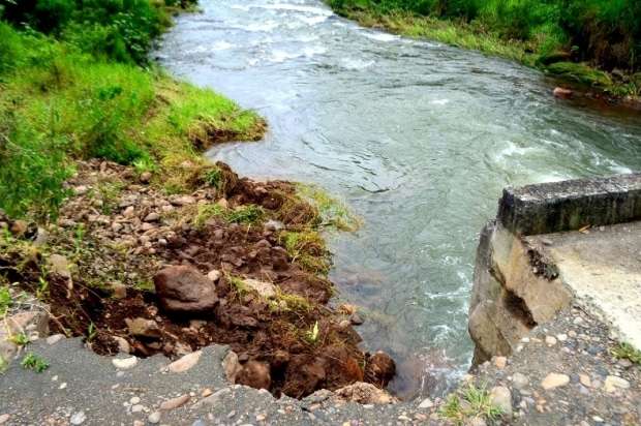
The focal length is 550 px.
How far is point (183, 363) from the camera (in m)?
3.244
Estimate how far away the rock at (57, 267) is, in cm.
407.2
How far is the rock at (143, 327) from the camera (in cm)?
398.0
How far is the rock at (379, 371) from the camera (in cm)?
475.4
